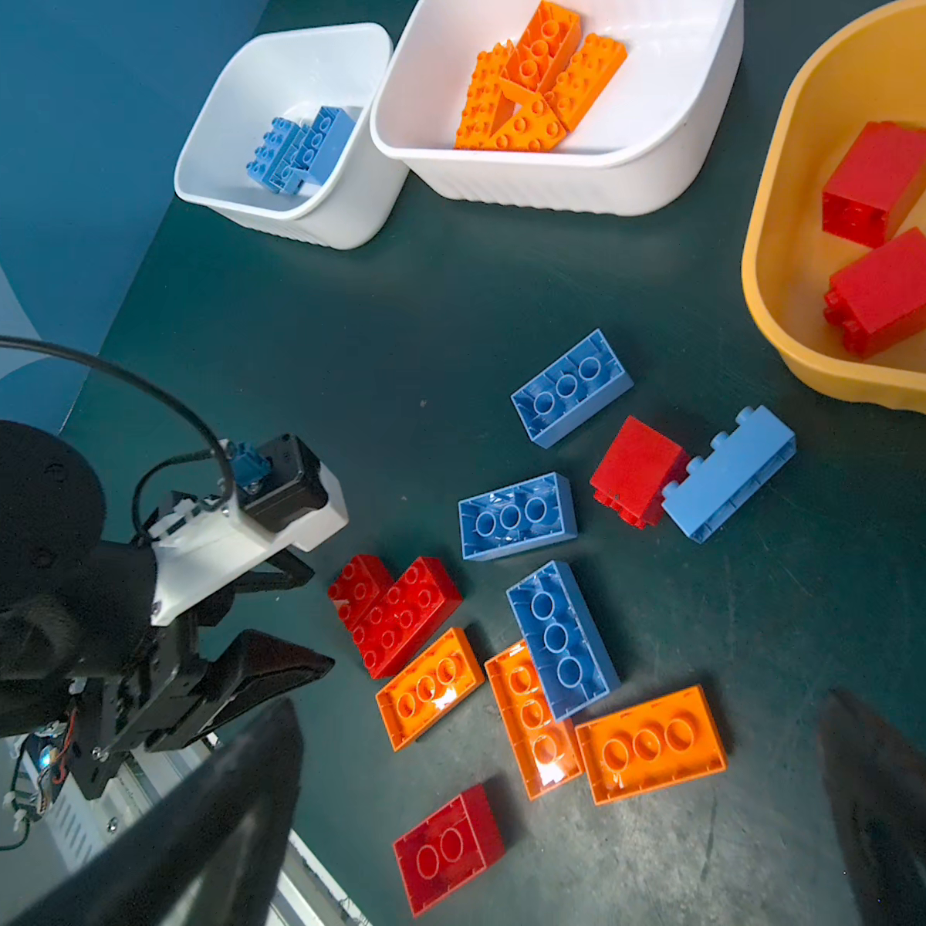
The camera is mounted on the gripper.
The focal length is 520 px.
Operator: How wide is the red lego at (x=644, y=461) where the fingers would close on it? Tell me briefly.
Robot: Something like 3 cm.
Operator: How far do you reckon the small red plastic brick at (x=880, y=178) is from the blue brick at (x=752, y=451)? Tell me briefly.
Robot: Looks like 14 cm.
